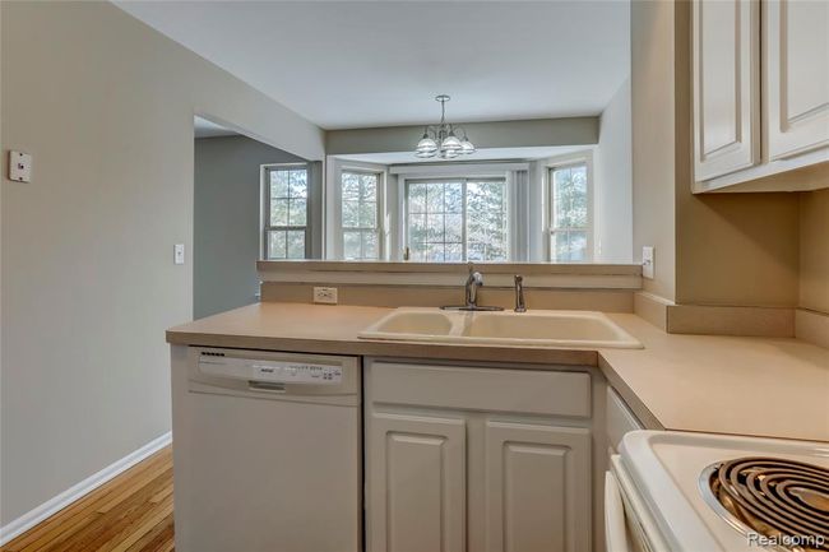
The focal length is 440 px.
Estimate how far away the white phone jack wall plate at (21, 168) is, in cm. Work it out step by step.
Endpoints: (19, 151), (19, 182)
Real size ≈ 12.9 cm
Size in the image = 182 - 151 = 31 px
Distance = focal length * real size / size in the image = 440 * 12.9 / 31 = 183.1 cm
